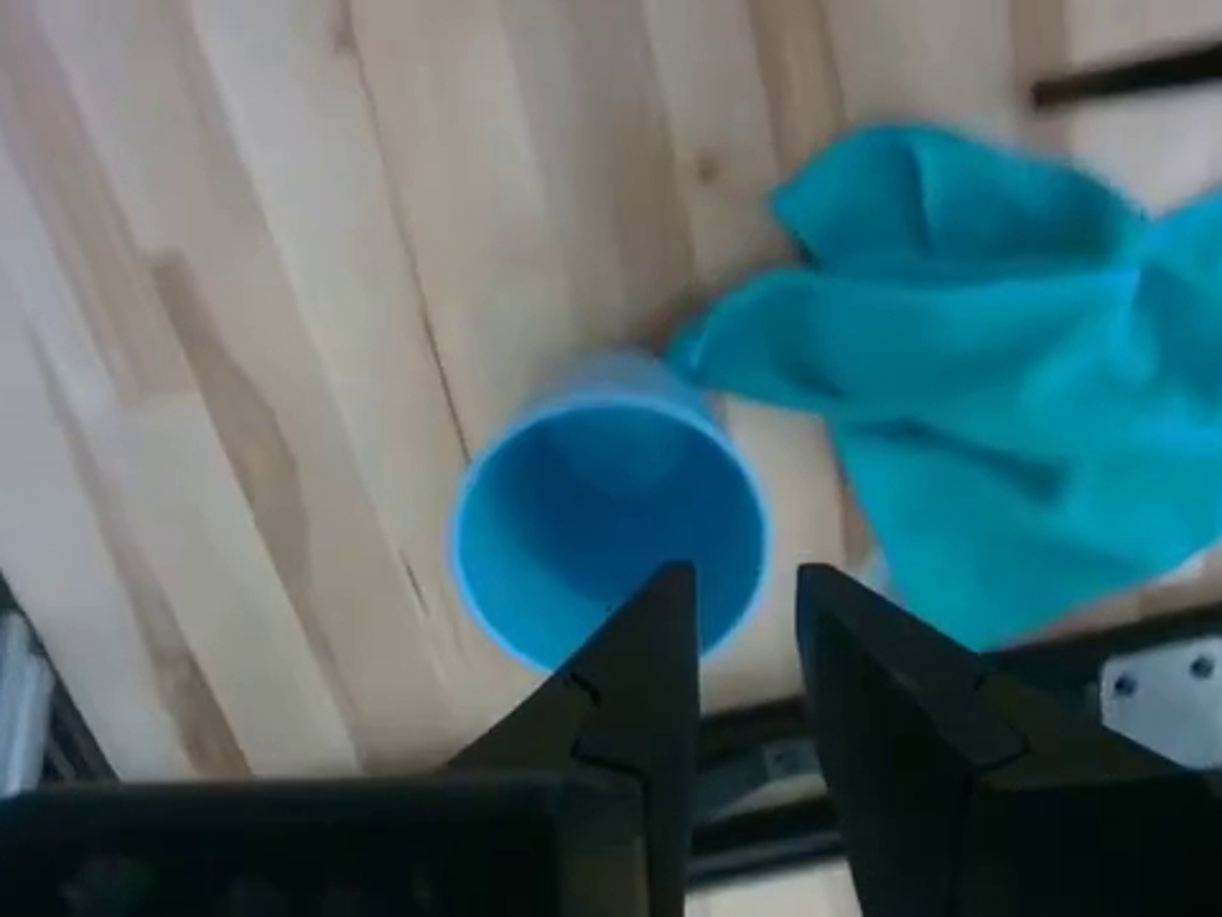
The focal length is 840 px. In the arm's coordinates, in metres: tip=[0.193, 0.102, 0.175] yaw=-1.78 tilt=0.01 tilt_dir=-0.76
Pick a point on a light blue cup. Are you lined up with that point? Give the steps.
Light blue cup: pixel (609, 492)
Spot straight below the gripper: (718, 328)
Error right in the picture ≈ -0.039 m
Error up in the picture ≈ -0.062 m
Picture right, in the arm's axes = (cos(yaw), sin(yaw)) = (cos(-1.78), sin(-1.78)) = (-0.208, -0.978)
Picture up, in the arm's axes = (-sin(yaw), cos(yaw)) = (0.978, -0.208)
Move = error right × picture right + error up × picture up = -0.039 × (-0.208, -0.978) + (-0.062) × (0.978, -0.208) = (-0.053, 0.051) m
Target = tip + move = (0.193, 0.102) + (-0.053, 0.051) = (0.140, 0.153) m
Length of the move = √((-0.053)² + 0.051²) = 0.074 m
Lined up (within 0.02 m)? 0.074 ≥ 0.02, so no
